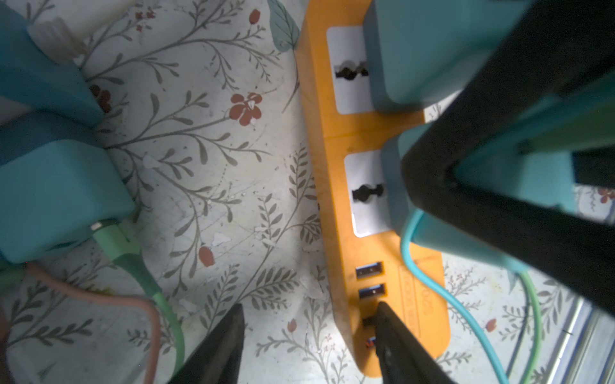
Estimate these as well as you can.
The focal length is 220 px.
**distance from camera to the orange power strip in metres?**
0.090 m, roughly.

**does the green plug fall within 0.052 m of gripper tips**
nope

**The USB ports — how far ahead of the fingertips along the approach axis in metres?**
The USB ports: 0.008 m.

